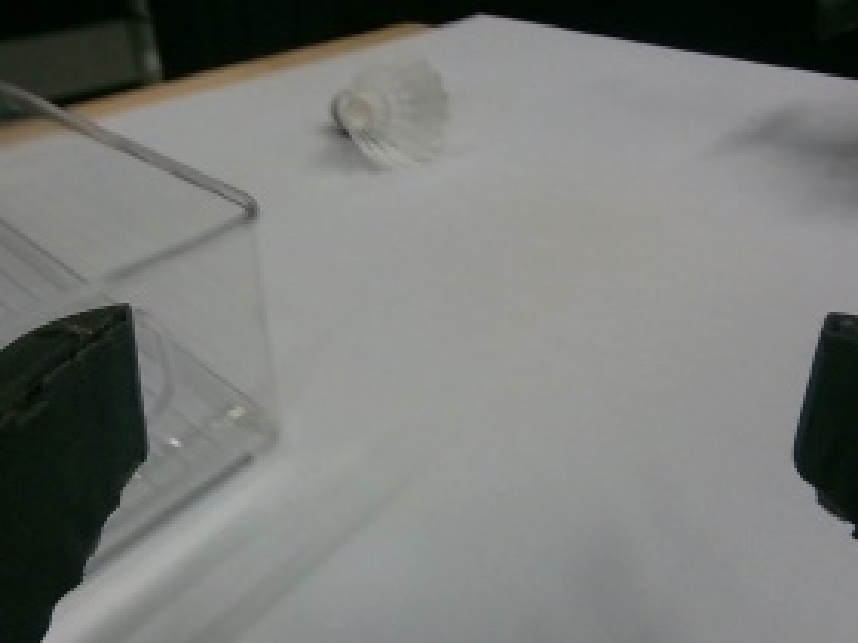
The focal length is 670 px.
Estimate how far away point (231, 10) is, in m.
1.098
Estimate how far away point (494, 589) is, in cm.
16.5
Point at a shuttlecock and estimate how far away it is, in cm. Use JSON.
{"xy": [390, 108], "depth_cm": 38.7}
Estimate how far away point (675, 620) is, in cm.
16.0
